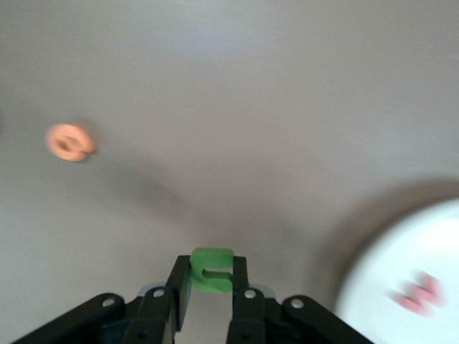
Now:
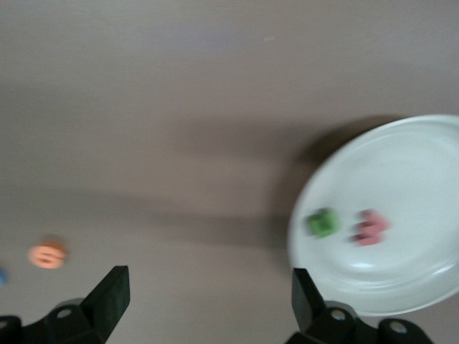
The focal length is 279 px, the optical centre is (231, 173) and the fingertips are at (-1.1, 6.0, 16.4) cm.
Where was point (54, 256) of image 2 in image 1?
[79, 146]
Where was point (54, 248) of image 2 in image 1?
[84, 135]
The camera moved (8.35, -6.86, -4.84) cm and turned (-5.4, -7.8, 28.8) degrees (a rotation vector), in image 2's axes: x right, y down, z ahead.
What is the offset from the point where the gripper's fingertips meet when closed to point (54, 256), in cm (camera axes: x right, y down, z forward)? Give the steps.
Same point in image 1: (79, 146)
Lens distortion: small
With the camera's turn undone = (79, 146) rotated by (5.4, 7.8, -28.8) degrees = (123, 186)
Parallax in y = 186 - 256 = -70 px
Pixels from centre = 186 - 173 = 13 px
Depth = (focal length * move down - pixels from centre * move ahead) / parallax = (279 * (-6.86) - 13 * (-4.84)) / (-70) = (-1913.94 - (-62.92)) / (-70) = -1851.02 / (-70) = 26.4 cm
Right of the camera ~ -17.0 cm
Down from the camera ~ 8.0 cm
Offset = (right, down, depth) - fingertips = (-17.0, 8.0, 26.4) - (-1.1, 6.0, 16.4) = (-15.9, 2.0, 10.0) cm
Between the fingers? no
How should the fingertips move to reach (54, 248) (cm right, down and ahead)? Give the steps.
Same point in image 1: (84, 135)
Lens distortion: small
With the camera's turn undone = (84, 135) rotated by (5.4, 7.8, -28.8) degrees = (121, 175)
Parallax in y = 175 - 248 = -73 px
Pixels from centre = 175 - 173 = 2 px
Depth = (focal length * move down - pixels from centre * move ahead) / parallax = (279 * (-6.86) - 2 * (-4.84)) / (-73) = (-1913.94 - (-9.68)) / (-73) = -1904.26 / (-73) = 26.1 cm
Right of the camera ~ -16.8 cm
Down from the camera ~ 7.1 cm
Offset = (right, down, depth) - fingertips = (-16.8, 7.1, 26.1) - (-1.1, 6.0, 16.4) = (-15.7, 1.1, 9.7) cm
Between the fingers? no
